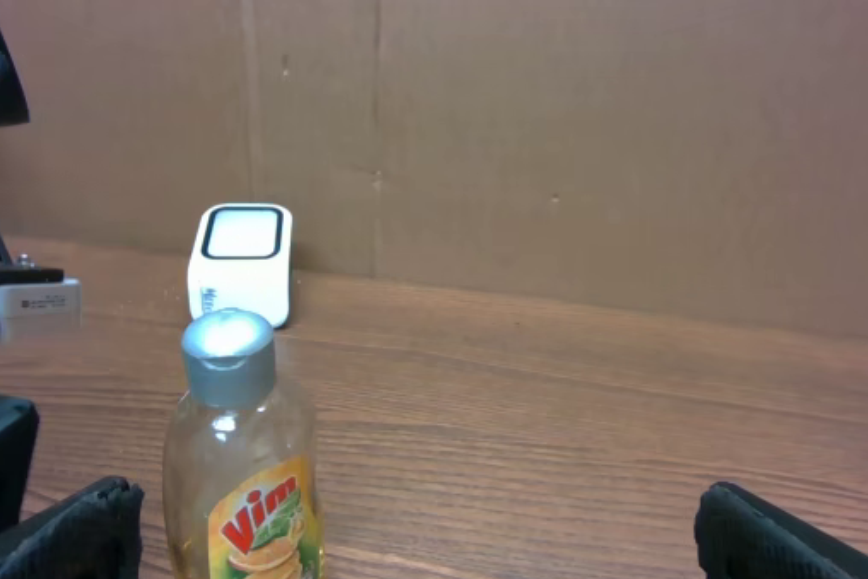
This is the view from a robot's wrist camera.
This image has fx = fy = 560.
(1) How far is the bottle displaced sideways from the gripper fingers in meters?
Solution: 0.071 left
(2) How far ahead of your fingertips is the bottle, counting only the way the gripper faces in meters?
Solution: 0.083
